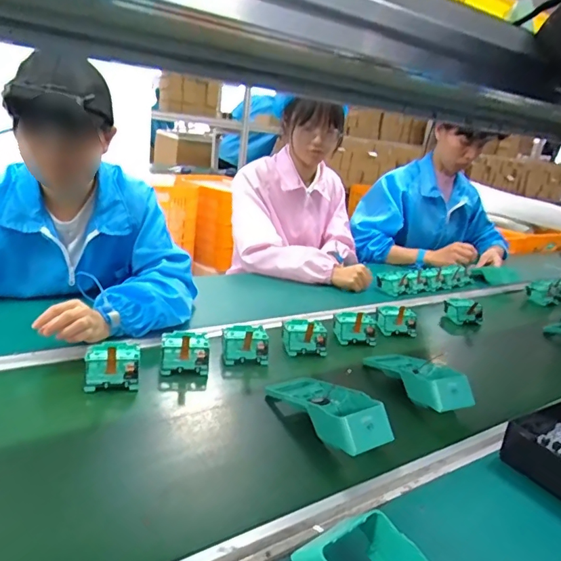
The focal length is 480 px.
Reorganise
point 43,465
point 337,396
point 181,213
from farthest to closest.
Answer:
point 181,213, point 337,396, point 43,465

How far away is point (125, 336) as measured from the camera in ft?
2.666

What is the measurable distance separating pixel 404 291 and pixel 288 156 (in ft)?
1.668

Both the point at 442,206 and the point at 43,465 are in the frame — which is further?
the point at 442,206

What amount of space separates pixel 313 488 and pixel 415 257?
1057 mm

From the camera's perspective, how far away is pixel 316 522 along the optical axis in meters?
0.486

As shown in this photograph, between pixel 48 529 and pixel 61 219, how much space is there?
581 mm

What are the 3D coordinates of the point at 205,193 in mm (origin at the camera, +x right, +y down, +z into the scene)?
(-368, -428, 2333)

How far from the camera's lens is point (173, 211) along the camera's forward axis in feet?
7.252

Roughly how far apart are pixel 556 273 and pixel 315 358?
1.149 m

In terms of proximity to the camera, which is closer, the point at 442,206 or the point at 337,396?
the point at 337,396

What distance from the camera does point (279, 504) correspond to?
0.574 m

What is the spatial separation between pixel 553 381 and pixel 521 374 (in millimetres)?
64

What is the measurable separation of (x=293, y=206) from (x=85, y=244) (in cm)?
63.2

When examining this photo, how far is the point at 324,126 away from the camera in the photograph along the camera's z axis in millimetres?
1289

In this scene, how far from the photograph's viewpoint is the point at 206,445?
62.2 cm

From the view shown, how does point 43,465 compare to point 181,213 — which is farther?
point 181,213

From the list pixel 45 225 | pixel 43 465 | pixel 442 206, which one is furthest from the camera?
pixel 442 206

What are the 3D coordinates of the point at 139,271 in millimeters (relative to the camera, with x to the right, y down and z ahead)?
(-288, -19, 969)

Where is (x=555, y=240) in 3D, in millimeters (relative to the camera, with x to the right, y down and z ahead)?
(1134, -164, 1962)

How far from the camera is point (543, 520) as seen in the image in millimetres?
519

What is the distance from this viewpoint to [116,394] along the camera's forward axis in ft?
2.179

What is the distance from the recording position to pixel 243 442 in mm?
628
